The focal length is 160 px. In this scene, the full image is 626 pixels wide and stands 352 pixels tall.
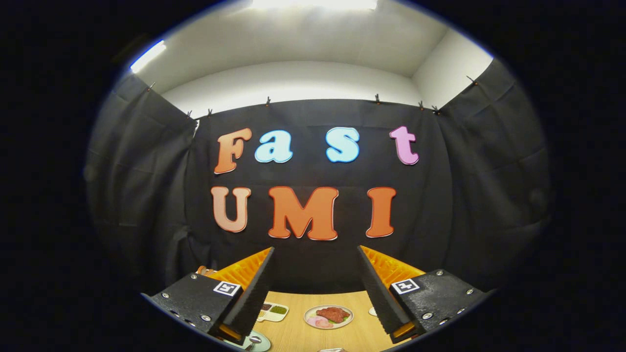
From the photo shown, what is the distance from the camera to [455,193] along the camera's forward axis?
2.391 feet

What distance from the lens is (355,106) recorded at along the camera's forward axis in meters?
0.928

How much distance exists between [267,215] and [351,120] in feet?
2.605

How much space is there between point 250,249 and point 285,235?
24.8 centimetres

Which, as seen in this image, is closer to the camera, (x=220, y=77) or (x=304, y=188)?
(x=304, y=188)

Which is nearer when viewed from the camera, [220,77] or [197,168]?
[197,168]

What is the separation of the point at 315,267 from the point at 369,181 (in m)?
0.594

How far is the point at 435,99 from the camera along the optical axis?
1043 millimetres

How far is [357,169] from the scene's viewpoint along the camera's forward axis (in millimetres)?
815

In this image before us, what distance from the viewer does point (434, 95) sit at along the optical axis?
3.440 ft

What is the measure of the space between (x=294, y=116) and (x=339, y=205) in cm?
67.4

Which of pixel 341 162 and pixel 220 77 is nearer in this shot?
pixel 341 162

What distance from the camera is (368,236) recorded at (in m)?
0.755

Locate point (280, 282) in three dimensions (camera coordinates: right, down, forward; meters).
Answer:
(-0.208, 0.657, 0.726)

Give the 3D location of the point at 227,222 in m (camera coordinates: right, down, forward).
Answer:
(-0.537, 0.275, 0.820)

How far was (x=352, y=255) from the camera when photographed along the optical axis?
2.437 ft

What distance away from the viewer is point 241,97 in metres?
1.183

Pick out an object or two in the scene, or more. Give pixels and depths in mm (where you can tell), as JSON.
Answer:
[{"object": "strip light", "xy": [147, 56]}, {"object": "white wall", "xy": [293, 81], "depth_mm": 1227}, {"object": "wooden tabletop", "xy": [298, 332]}]
